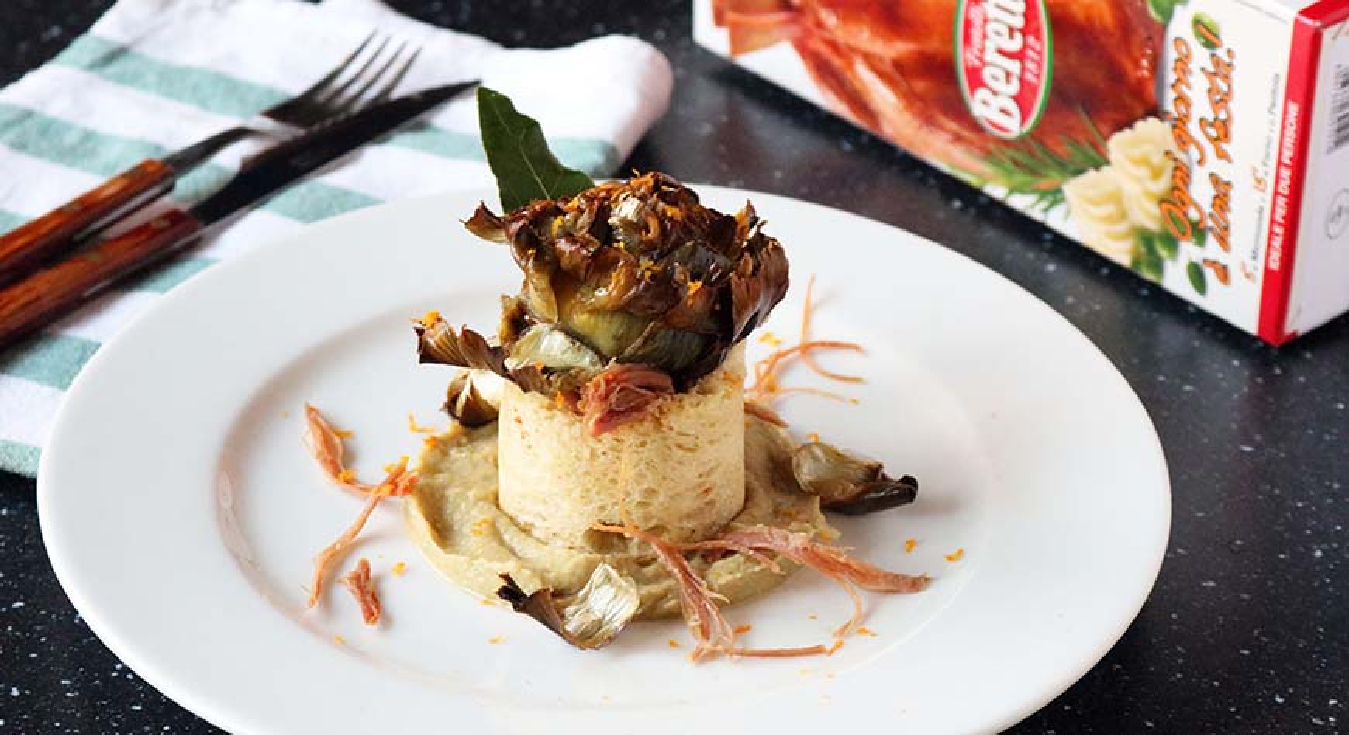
Prompt: Actual length of the roasted artichoke at (619, 289), please.
(a) 12.5 centimetres
(b) 8.6 centimetres
Response: (b)

Prompt: How far into the scene is the roasted artichoke at (619, 289), counting from the camera?
(a) 17.7 centimetres
(b) 68.1 centimetres
(c) 34.8 centimetres
(d) 9.0 centimetres
Response: (b)

Prompt: What's the camera's distance to the shredded meat strand at (760, 548)?
(a) 46.7 centimetres
(b) 165.7 centimetres
(c) 71.2 centimetres
(d) 108.6 centimetres
Response: (c)

Prompt: Which is greater in size, the bread cylinder at (625, 464) or the shredded meat strand at (760, 548)?
(a) the shredded meat strand
(b) the bread cylinder
Response: (a)

